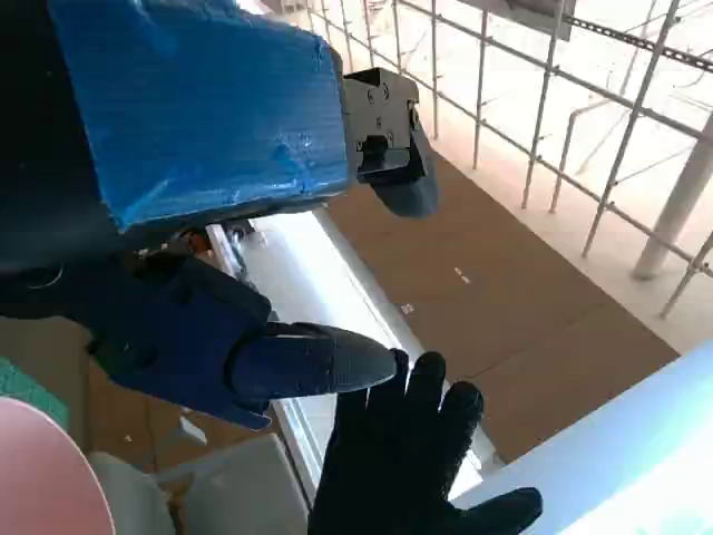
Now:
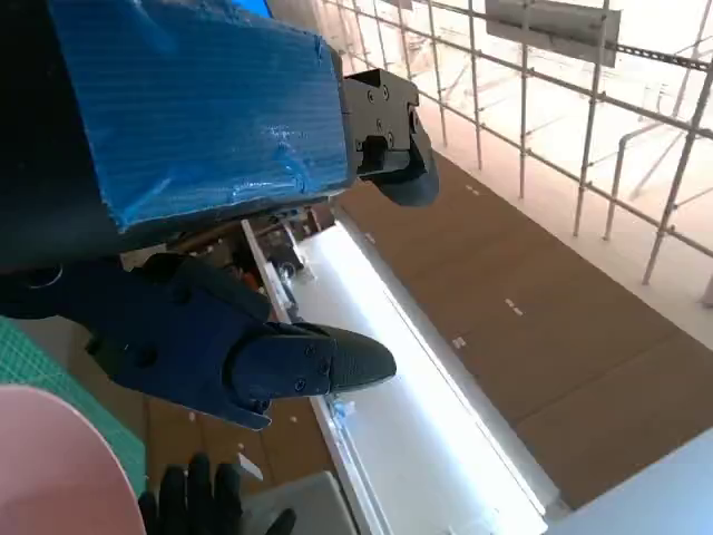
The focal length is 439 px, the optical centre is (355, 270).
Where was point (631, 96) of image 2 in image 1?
[582, 71]
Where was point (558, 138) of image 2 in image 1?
[512, 110]
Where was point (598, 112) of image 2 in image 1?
[551, 85]
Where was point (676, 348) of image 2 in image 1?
[608, 316]
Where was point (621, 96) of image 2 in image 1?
[573, 71]
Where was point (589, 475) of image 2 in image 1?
[523, 433]
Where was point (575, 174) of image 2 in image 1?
[526, 147]
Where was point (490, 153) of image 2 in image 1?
[446, 122]
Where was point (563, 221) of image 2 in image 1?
[512, 193]
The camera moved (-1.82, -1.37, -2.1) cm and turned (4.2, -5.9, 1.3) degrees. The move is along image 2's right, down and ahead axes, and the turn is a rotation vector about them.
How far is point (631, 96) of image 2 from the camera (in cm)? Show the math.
Same point in image 1: (582, 71)
Lens distortion: small
With the camera's turn undone = (582, 71) rotated by (-4.2, 5.9, -1.3) degrees = (630, 92)
Parallax in y = 92 - 96 = -4 px, too small to triangulate
Depth ≈ 254.9 cm
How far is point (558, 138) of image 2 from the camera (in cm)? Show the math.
Same point in image 1: (512, 110)
Lens distortion: small
With the camera's turn undone = (512, 110) rotated by (-4.2, 5.9, -1.3) degrees = (557, 136)
Parallax in y = 136 - 138 = -2 px, too small to triangulate
Depth ≈ 311.0 cm
